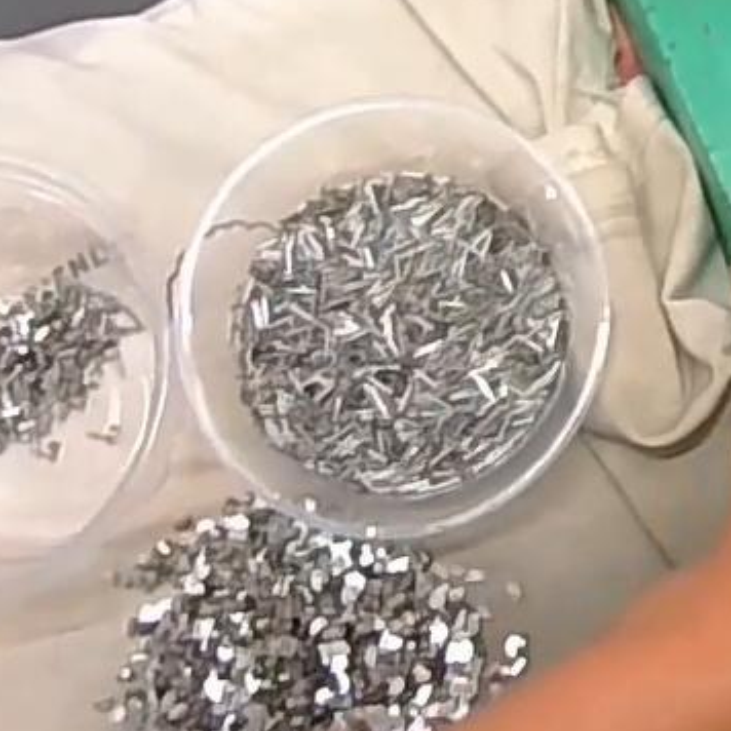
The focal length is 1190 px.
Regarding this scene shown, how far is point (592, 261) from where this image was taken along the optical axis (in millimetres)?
326

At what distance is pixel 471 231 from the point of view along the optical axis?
0.356 meters

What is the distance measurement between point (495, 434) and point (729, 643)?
11.0 centimetres

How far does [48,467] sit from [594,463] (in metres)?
0.182

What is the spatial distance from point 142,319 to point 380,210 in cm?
9.6

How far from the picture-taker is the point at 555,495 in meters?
0.353

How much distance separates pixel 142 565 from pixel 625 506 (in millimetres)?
161

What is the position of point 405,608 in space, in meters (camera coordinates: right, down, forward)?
(0.013, 0.074, 0.359)

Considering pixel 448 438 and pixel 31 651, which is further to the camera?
pixel 31 651

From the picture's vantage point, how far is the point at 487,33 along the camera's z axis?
389mm

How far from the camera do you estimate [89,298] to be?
0.415 metres

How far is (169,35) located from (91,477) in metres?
0.153

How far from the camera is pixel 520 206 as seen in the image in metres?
0.357

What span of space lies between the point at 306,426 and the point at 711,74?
0.151 m

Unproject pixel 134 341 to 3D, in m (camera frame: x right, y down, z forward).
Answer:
(-0.075, -0.007, 0.411)

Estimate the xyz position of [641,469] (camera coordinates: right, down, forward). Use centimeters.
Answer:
(8.0, 3.0, 33.7)

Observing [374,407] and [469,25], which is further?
[469,25]

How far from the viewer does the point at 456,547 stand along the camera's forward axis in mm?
363

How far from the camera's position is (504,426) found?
34.1 centimetres

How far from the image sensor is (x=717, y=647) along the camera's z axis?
0.249 m
